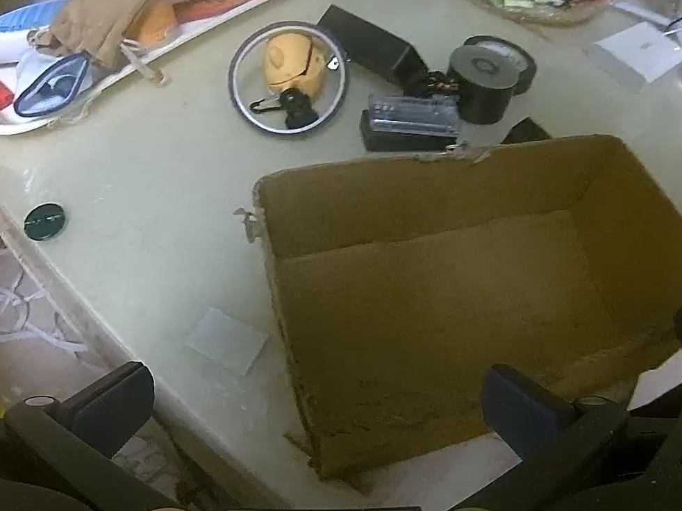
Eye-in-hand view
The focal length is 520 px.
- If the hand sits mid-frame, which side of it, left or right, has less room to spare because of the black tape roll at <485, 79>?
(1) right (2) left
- 1
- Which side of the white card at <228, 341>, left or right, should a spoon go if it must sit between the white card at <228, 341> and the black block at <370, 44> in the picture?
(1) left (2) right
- 2
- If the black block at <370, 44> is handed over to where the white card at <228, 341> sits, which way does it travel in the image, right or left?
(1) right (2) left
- 2
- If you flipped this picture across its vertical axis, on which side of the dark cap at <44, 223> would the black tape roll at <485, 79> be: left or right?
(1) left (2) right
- 1
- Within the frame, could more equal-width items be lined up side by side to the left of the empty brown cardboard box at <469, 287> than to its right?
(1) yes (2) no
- 1
